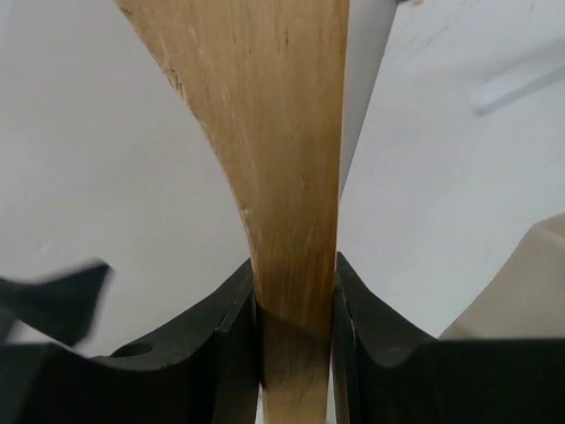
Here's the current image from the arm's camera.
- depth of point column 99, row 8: 64.4cm
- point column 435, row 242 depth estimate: 56.3cm
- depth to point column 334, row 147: 8.7cm
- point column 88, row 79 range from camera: 65.9cm
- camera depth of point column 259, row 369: 12.2cm
